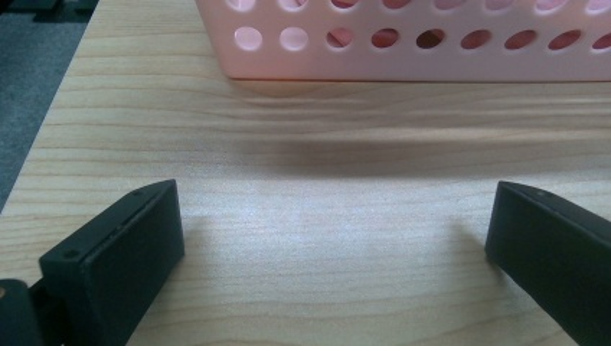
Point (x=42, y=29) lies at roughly 45 inches from the camera.
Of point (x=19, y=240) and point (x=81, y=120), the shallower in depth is point (x=19, y=240).
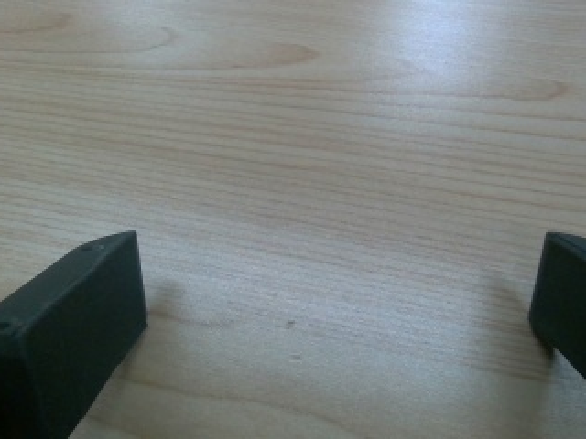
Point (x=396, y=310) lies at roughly 4 inches from the camera.
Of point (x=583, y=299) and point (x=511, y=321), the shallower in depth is point (x=583, y=299).
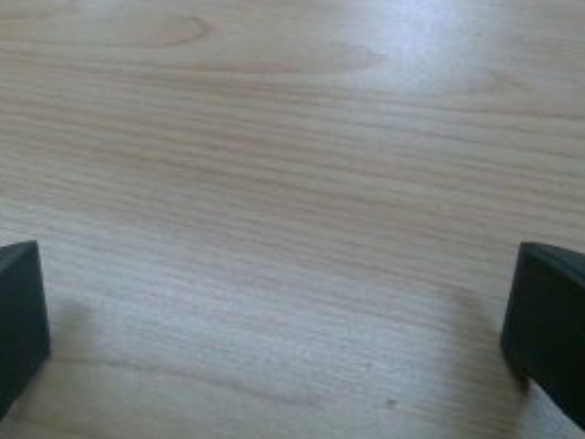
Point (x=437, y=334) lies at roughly 4 inches from the camera.
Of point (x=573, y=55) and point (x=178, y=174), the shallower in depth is point (x=178, y=174).
